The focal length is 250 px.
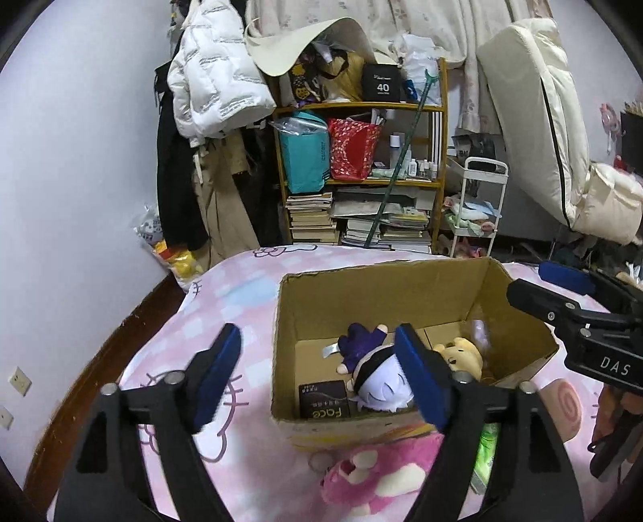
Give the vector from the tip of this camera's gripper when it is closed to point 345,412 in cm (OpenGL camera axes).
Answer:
(2.5, -10.5, -6.8)

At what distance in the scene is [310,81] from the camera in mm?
785

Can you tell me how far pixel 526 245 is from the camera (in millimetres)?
1059

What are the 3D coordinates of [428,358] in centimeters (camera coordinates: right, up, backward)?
(4.2, -3.7, -8.3)

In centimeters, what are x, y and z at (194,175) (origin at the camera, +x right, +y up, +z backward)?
(-47.8, 33.4, -83.2)

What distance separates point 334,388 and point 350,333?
7.2 centimetres

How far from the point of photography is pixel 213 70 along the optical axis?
1.699 feet

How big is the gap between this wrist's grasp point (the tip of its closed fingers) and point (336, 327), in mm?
162

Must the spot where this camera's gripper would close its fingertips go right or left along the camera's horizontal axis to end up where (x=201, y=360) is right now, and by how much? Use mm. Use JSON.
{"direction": "left", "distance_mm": 42}

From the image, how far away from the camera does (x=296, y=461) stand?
0.582ft

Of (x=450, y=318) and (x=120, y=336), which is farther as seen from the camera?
(x=120, y=336)

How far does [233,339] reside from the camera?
0.313 feet

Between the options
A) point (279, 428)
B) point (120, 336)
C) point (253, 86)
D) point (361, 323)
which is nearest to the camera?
point (279, 428)

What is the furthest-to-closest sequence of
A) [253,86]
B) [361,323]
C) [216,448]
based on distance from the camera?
[253,86], [361,323], [216,448]

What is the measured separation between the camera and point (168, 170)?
776mm

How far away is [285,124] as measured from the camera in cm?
82.7

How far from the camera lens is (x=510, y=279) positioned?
20.9cm

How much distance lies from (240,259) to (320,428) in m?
0.45

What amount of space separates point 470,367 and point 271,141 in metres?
1.14

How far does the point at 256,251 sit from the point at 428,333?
39.4 centimetres

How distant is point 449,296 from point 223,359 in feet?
0.88

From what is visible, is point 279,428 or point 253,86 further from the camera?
point 253,86

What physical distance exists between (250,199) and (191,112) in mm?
491

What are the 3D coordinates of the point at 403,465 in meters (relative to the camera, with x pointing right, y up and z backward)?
(0.068, -0.163, -0.139)

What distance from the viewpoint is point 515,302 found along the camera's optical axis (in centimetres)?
12.2

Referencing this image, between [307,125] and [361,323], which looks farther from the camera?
[307,125]

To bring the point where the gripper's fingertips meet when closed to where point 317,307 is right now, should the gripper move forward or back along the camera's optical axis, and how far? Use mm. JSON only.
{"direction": "forward", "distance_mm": 132}
